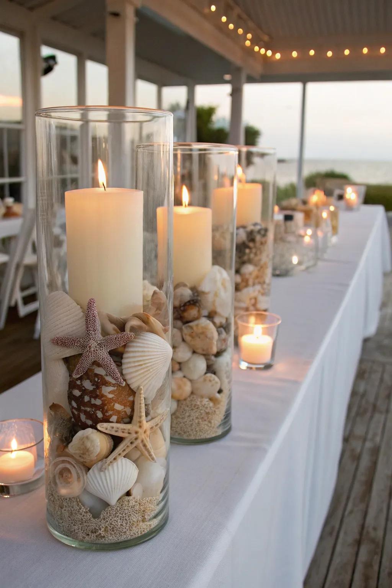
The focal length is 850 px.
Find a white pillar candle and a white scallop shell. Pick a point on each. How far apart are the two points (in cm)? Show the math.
White pillar candle: at (105, 247), depth ~ 94.8 cm
White scallop shell: at (146, 363), depth ~ 94.6 cm
Difference across the image ~ 13.6 cm
Depth difference = 94.8 - 94.6 = 0.2 cm
Distance = sqrt(difference across the image**2 + depth difference**2) = sqrt(13.6**2 + 0.2**2) = 13.6 cm
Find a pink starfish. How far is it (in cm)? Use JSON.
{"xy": [95, 345], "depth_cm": 91.7}
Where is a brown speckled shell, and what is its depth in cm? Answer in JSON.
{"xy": [98, 397], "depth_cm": 92.7}
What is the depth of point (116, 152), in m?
1.013
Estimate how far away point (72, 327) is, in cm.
94.5
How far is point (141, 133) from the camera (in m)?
0.973
